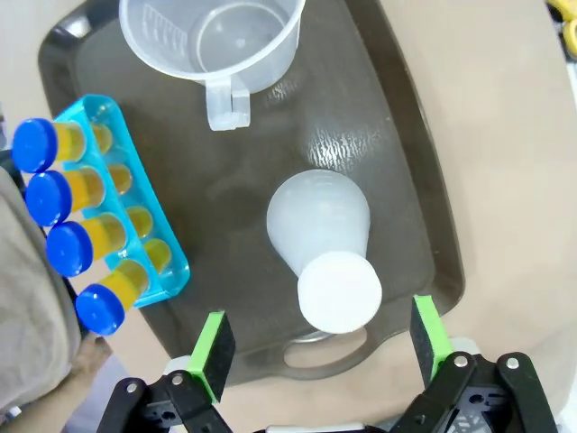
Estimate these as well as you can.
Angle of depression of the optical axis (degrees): 75
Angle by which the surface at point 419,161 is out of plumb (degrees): 29
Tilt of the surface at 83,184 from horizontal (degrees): 86
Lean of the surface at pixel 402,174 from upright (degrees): 88
